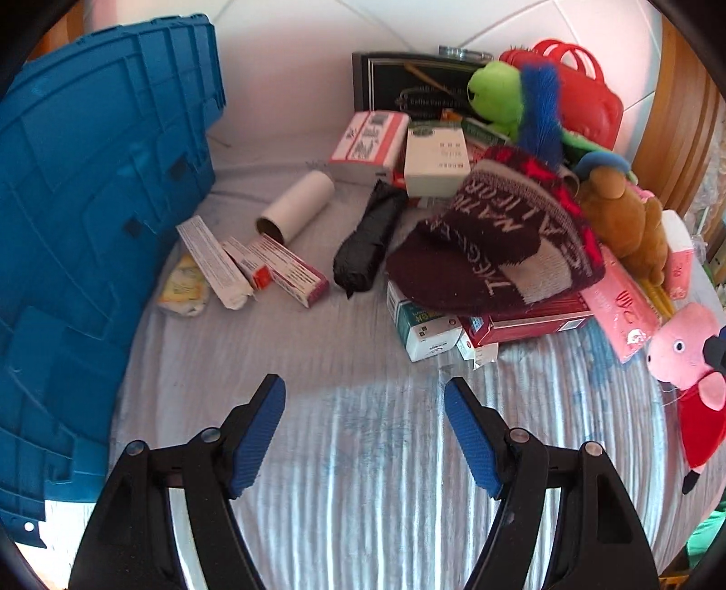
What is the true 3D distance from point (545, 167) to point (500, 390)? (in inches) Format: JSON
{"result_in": 7.4}
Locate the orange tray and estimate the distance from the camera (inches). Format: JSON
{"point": null, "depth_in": null}
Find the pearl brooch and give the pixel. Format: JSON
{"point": null}
